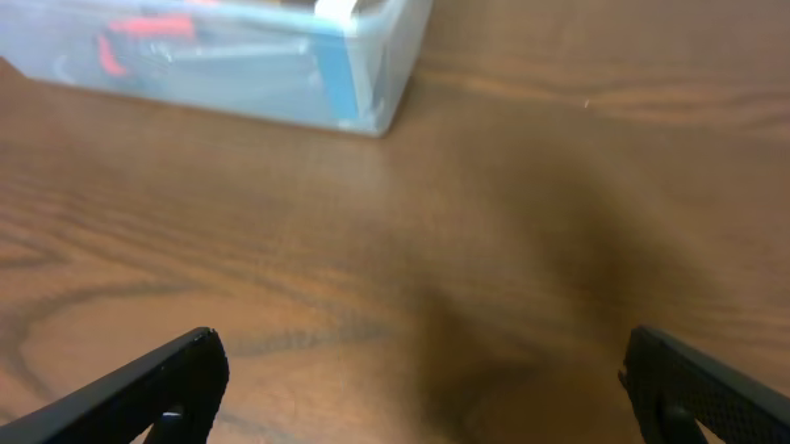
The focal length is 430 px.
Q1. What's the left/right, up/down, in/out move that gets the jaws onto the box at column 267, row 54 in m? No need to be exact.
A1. left: 0.09, then up: 0.05, then forward: 0.19

